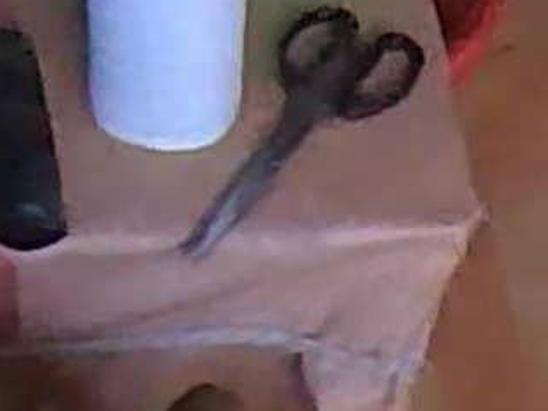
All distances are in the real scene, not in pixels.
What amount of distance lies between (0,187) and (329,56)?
20.4 centimetres

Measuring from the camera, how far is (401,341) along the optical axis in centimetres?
75.9

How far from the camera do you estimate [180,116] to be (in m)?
0.72

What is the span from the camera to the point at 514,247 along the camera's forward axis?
1.29 metres

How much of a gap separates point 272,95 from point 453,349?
588mm

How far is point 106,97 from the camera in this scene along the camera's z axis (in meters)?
0.72

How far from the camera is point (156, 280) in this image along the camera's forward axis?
715 mm

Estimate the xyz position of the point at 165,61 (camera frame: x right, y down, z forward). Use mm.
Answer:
(-54, -72, 693)

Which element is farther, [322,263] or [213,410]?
[213,410]

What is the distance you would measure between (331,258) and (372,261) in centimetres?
2.2

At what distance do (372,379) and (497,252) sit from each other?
0.55 m

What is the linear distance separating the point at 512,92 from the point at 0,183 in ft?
2.56

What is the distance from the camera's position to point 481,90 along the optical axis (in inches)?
54.07

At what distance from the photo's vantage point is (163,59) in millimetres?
692

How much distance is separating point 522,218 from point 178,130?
643 millimetres

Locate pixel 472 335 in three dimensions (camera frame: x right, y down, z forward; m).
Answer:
(0.190, 0.125, 1.296)

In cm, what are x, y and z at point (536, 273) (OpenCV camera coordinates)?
(25.0, 6.5, 128.9)

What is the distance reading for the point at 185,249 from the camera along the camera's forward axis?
700mm

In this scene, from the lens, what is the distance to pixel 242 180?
72.7 cm

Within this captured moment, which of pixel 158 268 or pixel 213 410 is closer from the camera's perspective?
pixel 158 268
